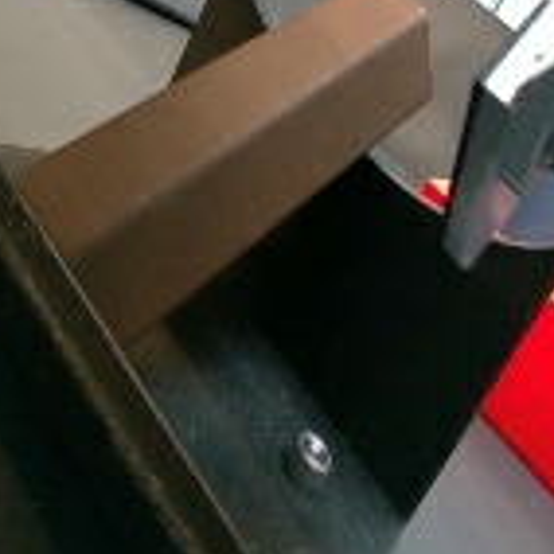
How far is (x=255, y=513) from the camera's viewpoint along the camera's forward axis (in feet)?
0.419

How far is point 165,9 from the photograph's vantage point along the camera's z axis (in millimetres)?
407

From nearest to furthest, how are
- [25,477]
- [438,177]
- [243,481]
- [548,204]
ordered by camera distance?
[25,477] → [243,481] → [548,204] → [438,177]

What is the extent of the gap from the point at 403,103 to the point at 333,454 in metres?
0.069

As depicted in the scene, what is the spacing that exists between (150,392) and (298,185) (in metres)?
0.045

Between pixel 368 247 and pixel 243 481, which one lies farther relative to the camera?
pixel 368 247

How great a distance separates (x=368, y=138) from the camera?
0.465ft

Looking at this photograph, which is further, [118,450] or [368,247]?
[368,247]

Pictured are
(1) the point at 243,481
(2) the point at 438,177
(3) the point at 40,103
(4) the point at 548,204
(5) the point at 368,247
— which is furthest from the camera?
(2) the point at 438,177

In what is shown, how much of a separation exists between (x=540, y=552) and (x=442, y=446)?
0.288 ft

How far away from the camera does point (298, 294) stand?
0.570ft

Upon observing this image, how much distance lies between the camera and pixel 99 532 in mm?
109

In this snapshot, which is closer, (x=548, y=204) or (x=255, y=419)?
(x=255, y=419)

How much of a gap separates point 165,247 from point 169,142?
0.015 meters

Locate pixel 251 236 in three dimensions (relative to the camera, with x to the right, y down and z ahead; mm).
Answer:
(-5, -6, 124)

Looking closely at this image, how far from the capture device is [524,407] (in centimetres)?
26.3

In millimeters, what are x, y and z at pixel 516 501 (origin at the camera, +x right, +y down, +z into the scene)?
(91, 63, 232)

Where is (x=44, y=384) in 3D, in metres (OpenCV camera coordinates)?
(-0.037, 0.013, 0.099)

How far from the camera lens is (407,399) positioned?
0.520 feet

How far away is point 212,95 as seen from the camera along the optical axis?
4.73 inches

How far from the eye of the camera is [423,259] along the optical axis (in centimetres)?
15.5

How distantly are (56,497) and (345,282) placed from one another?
85 mm

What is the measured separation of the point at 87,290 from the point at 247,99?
4.3cm
